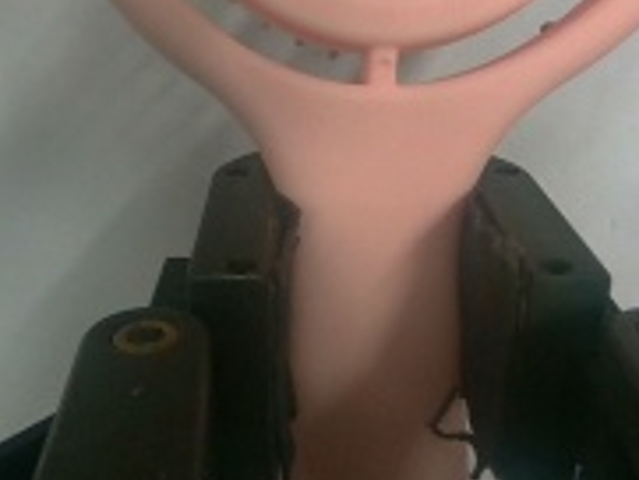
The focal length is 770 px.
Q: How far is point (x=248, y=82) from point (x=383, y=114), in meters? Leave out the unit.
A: 0.013
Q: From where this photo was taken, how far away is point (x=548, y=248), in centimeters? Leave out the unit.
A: 7.4
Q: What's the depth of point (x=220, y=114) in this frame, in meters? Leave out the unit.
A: 0.130
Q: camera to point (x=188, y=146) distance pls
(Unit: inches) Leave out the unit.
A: 5.1
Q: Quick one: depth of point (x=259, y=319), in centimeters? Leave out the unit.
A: 6.9
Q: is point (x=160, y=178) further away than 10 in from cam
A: No.
